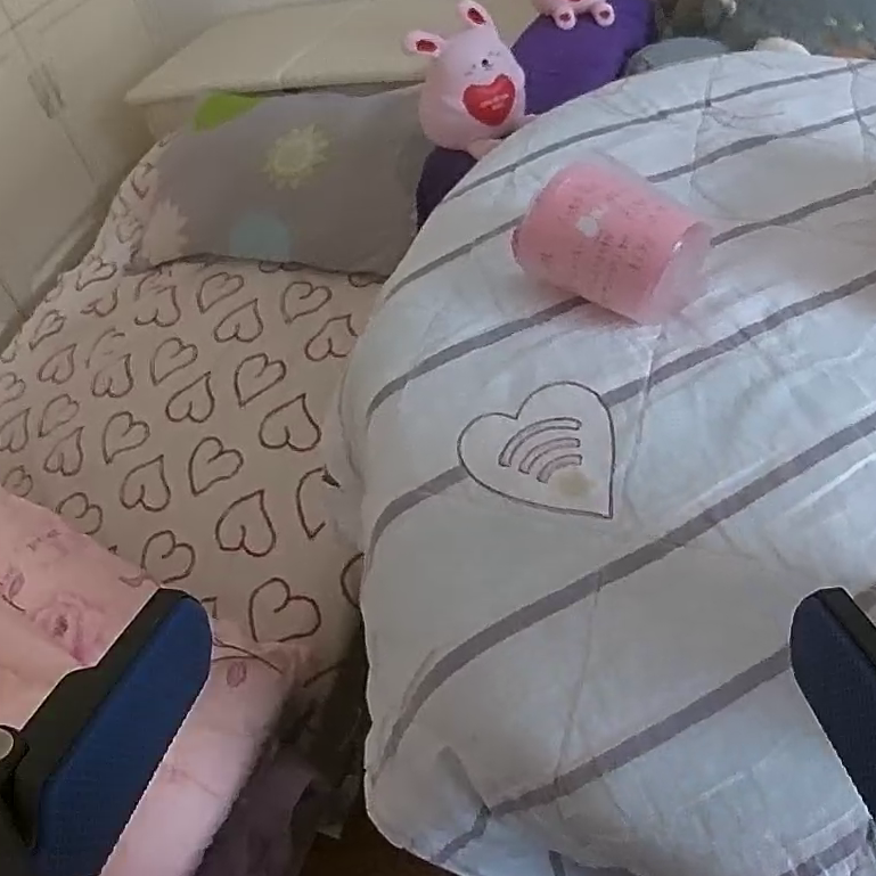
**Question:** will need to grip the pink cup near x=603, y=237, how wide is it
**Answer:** 8.2 cm

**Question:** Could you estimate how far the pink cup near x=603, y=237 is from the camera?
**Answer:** 28.7 cm

